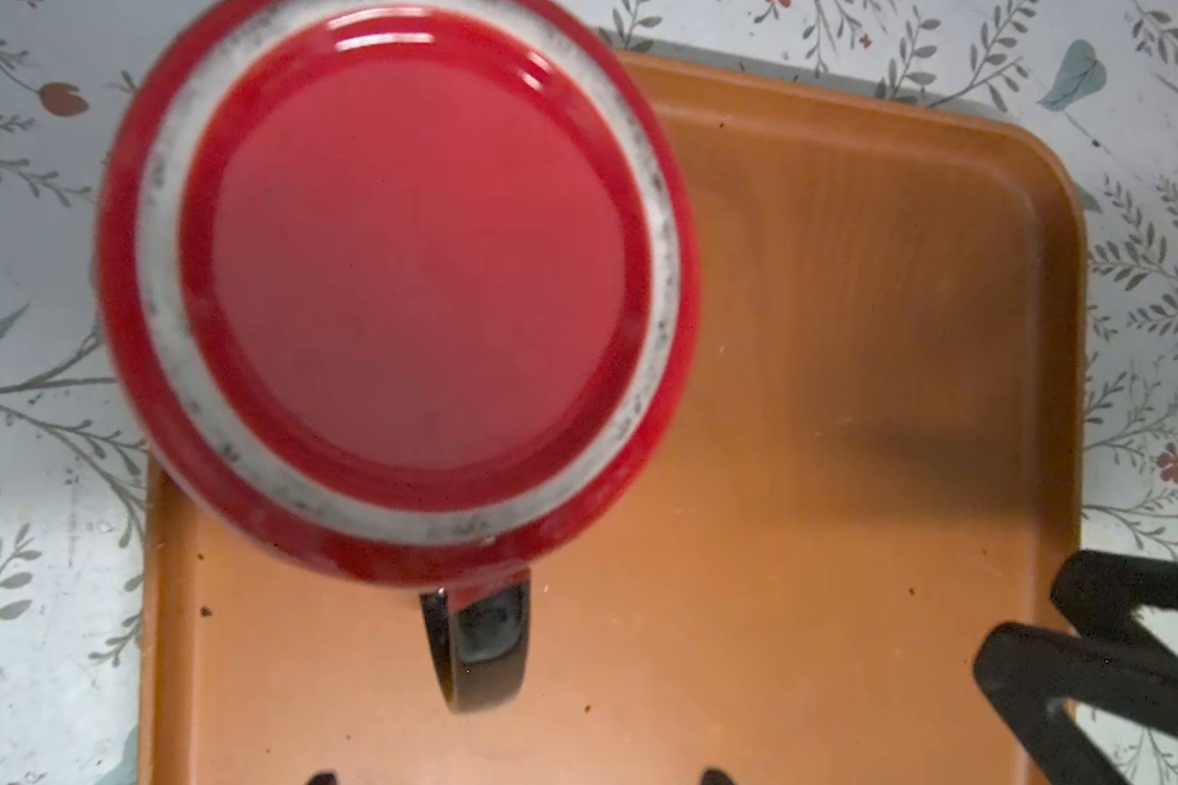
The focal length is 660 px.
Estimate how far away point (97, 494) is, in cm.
15.6
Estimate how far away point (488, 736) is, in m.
0.18
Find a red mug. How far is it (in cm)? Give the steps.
Position in the image: (400, 263)
Opposite edges: (151, 70), (641, 466)
Apparent size = √((641 - 151)² + (466 - 70)²) = 630 px
True size ≈ 7.9 cm
Distance from the camera = focal length · true size / apparent size = 660 · 7.9 / 630 = 8.3 cm
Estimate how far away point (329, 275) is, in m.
0.09
